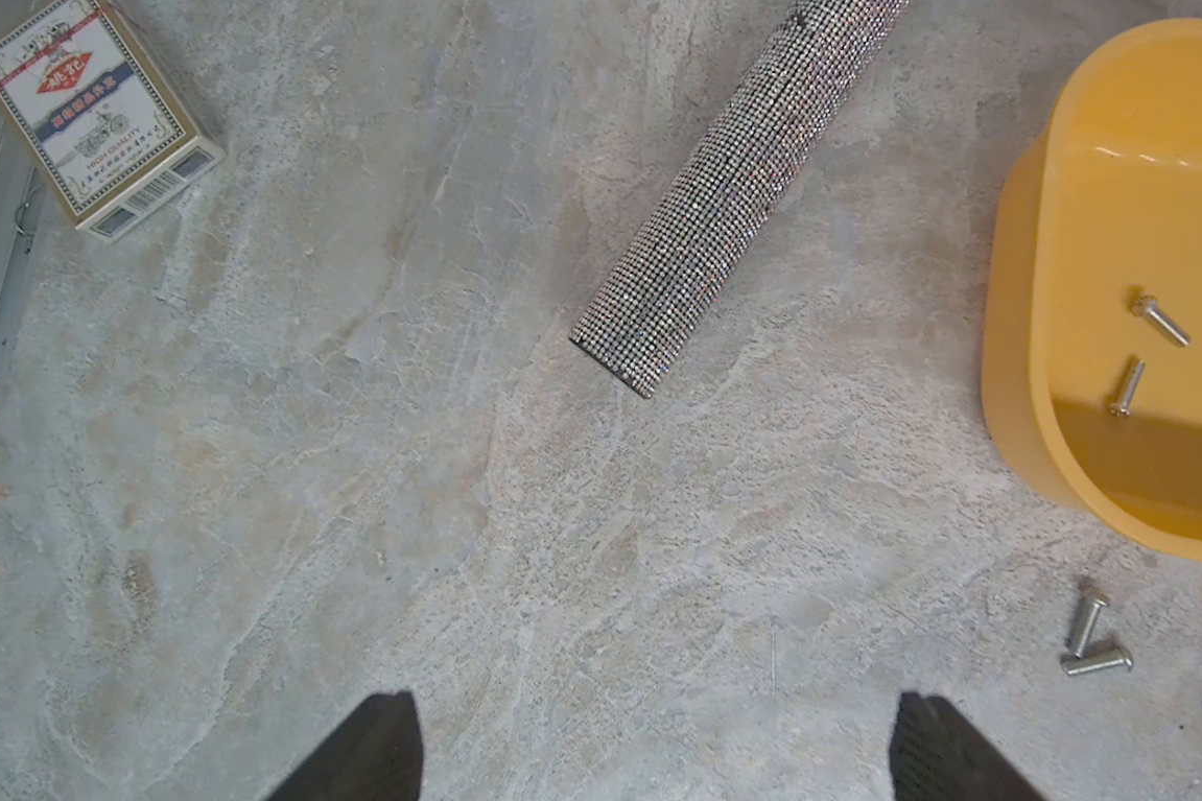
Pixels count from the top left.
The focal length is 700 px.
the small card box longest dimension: 91 millimeters
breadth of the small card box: 52 millimeters
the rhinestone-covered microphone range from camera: 252 millimeters
